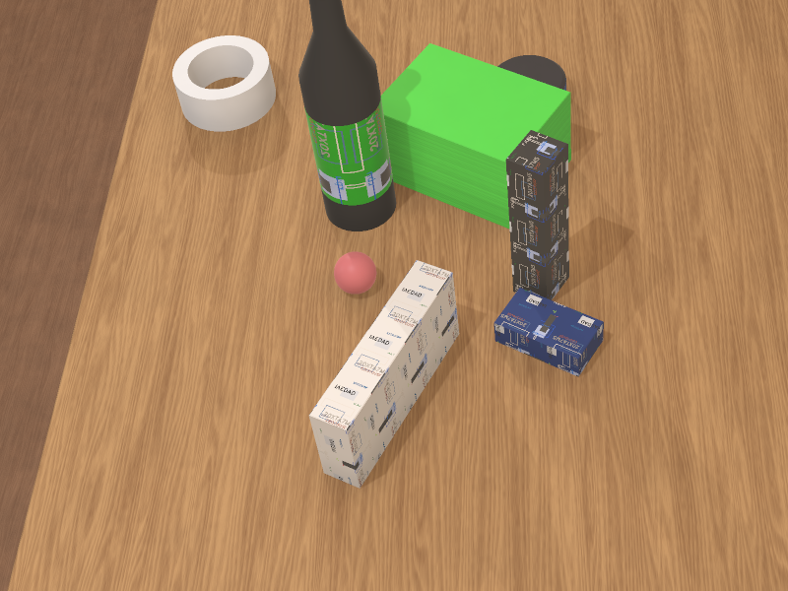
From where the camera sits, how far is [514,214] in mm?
1267

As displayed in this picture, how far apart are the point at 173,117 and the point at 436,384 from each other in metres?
0.502

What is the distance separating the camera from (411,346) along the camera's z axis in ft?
4.027

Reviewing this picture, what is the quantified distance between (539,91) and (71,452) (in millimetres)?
587

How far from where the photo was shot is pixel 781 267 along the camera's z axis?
134.3 centimetres

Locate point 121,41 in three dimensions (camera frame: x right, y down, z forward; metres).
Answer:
(-0.629, -0.586, 3.158)

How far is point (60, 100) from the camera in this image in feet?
9.988

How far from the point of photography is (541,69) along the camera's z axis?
59.64 inches

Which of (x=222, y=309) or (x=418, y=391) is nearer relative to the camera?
(x=418, y=391)

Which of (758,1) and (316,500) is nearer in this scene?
(316,500)

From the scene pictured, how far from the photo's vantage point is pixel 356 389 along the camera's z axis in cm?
118.4

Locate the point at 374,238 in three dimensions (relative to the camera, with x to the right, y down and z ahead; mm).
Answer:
(-20, -59, 1424)

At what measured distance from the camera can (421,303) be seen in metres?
1.239

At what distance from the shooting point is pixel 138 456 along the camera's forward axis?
127.6 cm

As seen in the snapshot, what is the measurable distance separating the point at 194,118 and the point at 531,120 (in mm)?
409

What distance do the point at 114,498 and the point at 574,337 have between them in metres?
0.449

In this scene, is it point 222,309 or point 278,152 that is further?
point 278,152
